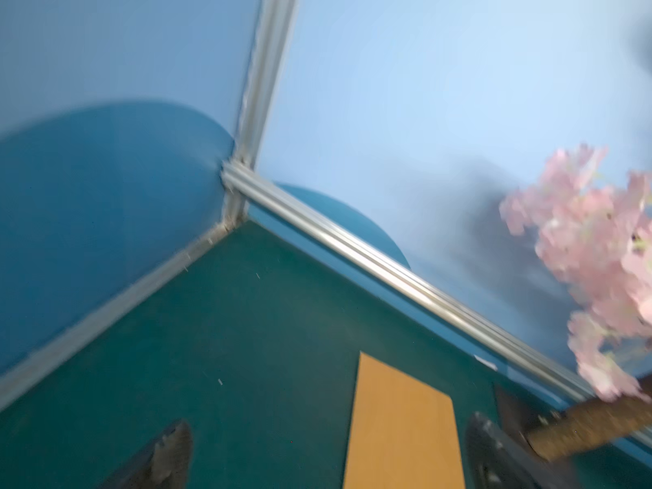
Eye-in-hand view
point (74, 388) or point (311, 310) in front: point (74, 388)
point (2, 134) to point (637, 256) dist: 50.5 cm
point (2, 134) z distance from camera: 20.9 cm
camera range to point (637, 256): 22.6 cm
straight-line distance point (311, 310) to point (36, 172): 33.7 cm
